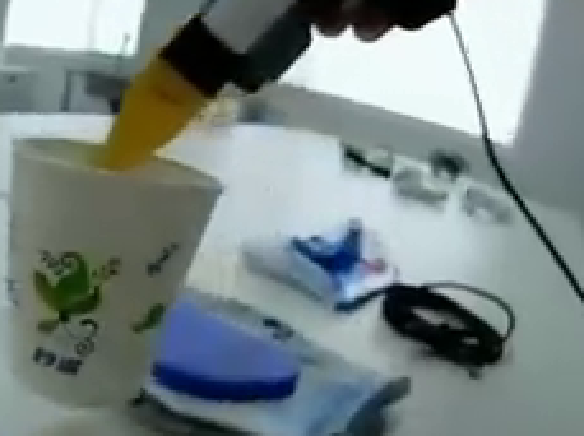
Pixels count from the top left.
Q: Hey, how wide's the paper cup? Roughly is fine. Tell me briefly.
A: Around 58 mm across.
